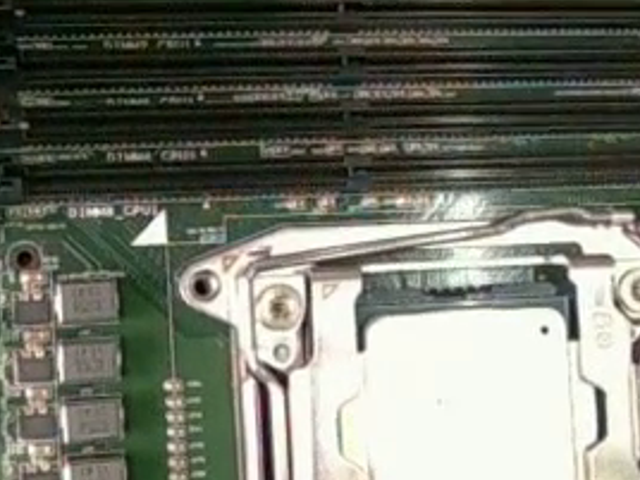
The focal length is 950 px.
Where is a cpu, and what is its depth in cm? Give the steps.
Pixel: (469, 423)
Edges: (357, 431), (572, 422)
Size in pixels = √((572 - 357)² + (431 - 422)²) = 215 px
Actual size ≈ 4.1 cm
Depth = focal length · actual size / size in pixels = 950 · 4.1 / 215 = 18.1 cm
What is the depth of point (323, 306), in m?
0.172
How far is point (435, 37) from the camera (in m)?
0.183
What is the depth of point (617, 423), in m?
0.178
